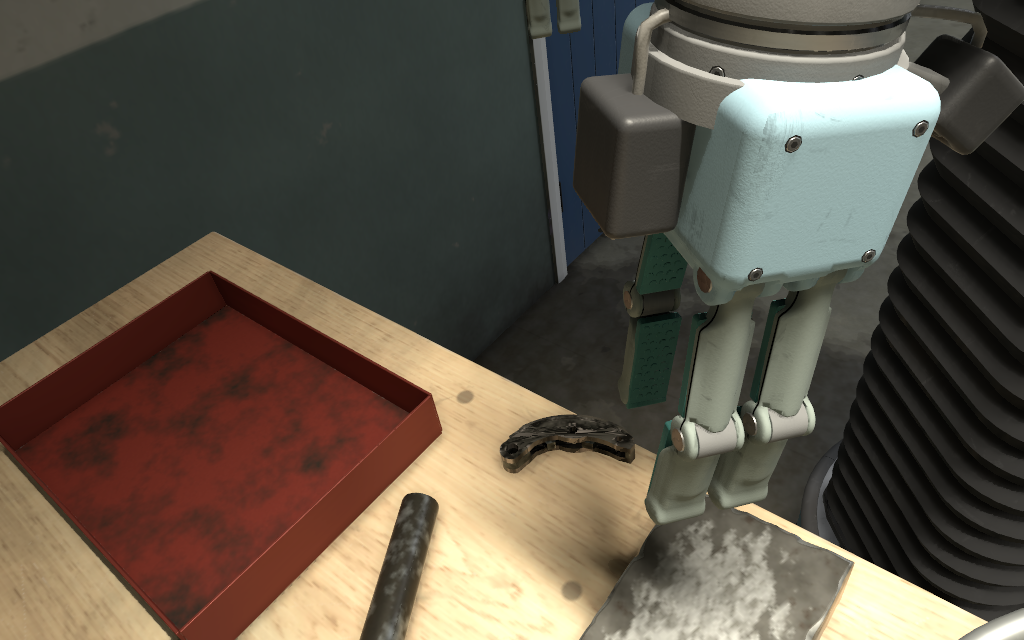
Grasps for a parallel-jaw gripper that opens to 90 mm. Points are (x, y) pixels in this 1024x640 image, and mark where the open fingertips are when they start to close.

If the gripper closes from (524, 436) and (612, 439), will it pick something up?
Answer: No

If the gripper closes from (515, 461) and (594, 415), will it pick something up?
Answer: No

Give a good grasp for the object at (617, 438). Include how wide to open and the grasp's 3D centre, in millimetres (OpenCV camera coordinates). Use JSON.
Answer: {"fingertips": [[564, 411], [568, 465]], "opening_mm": 44, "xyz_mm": [36, 77, 467]}

